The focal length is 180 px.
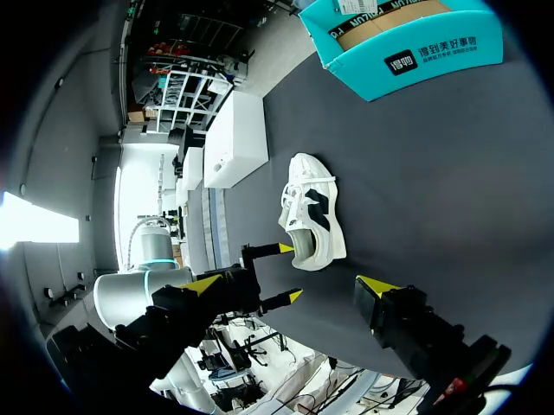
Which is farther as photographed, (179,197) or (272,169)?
(179,197)

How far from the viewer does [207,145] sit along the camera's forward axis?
2.723ft

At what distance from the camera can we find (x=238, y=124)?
0.558 metres

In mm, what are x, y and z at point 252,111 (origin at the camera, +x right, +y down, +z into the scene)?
(-146, -393, 613)

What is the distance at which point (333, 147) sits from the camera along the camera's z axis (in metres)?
0.417

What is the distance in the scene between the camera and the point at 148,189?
11.457 feet

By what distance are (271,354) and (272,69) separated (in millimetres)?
4223

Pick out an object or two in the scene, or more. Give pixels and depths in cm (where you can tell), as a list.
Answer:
- shoe (314, 221): 37.6 cm
- shoebox (415, 40)

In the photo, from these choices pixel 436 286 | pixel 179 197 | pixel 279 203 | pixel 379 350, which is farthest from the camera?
pixel 179 197

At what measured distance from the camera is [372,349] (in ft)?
1.071

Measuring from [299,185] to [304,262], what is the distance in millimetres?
167

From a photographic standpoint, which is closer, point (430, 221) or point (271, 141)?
point (430, 221)

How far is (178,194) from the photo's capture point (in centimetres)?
232.1

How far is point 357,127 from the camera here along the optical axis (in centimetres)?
36.3

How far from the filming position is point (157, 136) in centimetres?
363.8

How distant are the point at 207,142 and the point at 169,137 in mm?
3978

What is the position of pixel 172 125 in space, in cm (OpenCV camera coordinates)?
(-294.4, -218.5, 347.8)

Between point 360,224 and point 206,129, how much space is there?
15.625 feet
